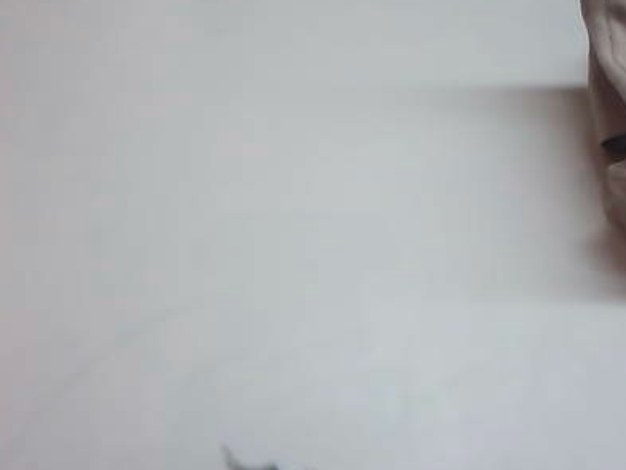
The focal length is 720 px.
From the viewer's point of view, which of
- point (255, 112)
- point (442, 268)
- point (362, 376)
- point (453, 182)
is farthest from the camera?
point (255, 112)

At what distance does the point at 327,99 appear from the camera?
0.422m

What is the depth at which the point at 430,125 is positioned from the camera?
40.0 cm

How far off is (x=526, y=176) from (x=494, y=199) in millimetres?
28

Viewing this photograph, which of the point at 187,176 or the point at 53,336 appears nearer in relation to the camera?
the point at 53,336

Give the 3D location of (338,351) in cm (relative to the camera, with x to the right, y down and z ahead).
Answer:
(1.0, 4.4, 27.4)

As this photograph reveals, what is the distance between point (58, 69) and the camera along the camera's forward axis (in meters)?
0.453

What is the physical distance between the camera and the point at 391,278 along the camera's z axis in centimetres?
30.4

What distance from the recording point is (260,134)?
0.394 metres

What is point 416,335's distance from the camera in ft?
0.914

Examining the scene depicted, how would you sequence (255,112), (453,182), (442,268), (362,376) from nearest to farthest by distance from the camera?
(362,376)
(442,268)
(453,182)
(255,112)

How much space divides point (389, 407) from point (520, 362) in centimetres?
5.4

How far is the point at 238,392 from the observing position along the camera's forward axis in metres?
0.260

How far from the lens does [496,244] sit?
1.047 ft

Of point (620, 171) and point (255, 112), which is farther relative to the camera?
point (255, 112)

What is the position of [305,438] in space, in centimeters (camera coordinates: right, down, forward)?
(-0.2, 6.8, 24.5)

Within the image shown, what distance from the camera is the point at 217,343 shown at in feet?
0.912

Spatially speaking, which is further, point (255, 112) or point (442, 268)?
point (255, 112)

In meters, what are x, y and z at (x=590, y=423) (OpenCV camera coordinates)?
(0.095, 0.065, 0.246)

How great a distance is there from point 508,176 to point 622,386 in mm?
133

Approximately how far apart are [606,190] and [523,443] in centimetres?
16.0

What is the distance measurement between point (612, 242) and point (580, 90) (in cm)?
14.6

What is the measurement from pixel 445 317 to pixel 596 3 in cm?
21.5
